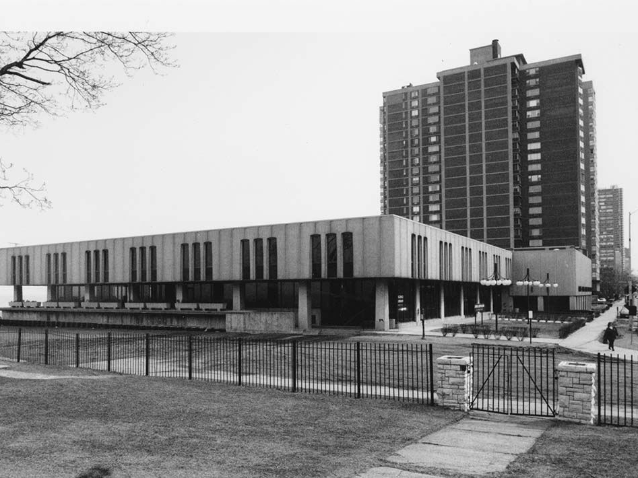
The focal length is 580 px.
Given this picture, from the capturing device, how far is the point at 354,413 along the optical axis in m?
12.3

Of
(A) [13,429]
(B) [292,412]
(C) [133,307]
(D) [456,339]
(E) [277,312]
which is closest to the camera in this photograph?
(A) [13,429]

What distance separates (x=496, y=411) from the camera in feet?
42.4

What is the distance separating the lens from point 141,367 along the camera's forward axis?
2148 cm

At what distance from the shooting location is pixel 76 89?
1622 cm

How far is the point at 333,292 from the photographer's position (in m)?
47.8

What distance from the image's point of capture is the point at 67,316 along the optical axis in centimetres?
5853

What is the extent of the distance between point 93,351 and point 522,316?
45958 mm

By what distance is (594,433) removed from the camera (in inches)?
423

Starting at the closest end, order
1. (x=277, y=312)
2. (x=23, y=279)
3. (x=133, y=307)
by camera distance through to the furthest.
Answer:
(x=277, y=312)
(x=133, y=307)
(x=23, y=279)

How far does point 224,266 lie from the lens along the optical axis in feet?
162

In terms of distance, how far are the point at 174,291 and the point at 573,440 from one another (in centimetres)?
5193

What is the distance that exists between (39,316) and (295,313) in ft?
102

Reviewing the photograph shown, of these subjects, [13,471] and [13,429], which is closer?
[13,471]

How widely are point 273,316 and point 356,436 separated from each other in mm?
34120

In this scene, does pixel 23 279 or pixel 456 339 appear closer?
pixel 456 339

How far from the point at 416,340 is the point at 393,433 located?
82.8ft

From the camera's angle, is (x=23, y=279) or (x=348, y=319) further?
(x=23, y=279)

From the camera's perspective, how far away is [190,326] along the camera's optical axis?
47.8m

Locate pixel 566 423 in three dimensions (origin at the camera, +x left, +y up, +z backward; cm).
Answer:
(-498, -371, -1175)

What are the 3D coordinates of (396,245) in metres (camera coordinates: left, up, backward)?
(-5.55, -0.46, -41.67)

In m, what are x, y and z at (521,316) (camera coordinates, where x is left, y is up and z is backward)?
(-21.33, -8.19, -61.32)

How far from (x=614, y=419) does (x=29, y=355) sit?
25.9 meters
